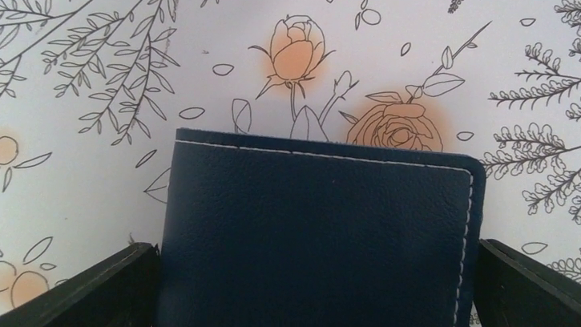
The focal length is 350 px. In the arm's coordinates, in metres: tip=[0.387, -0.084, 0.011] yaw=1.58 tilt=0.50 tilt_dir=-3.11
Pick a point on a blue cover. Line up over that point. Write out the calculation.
Blue cover: pixel (322, 235)
Going straight down, the gripper lands at: (317, 260)
Gap right in the image ≈ 0.001 m
Gap up in the image ≈ 0.010 m
Image right, in the arm's axes = (cos(yaw), sin(yaw)) = (cos(1.58), sin(1.58)) = (-0.009, 1.000)
Image up, in the arm's axes = (-sin(yaw), cos(yaw)) = (-1.000, -0.009)
Move = gap right × image right + gap up × image up = 0.001 × (-0.009, 1.000) + 0.010 × (-1.000, -0.009) = (-0.010, 0.001) m
Target = tip + move = (0.387, -0.084) + (-0.010, 0.001) = (0.377, -0.083) m
Distance to move = √((-0.010)² + 0.001²) = 0.010 m
Lined up before the move (within 0.02 m)? 0.010 < 0.02, so yes
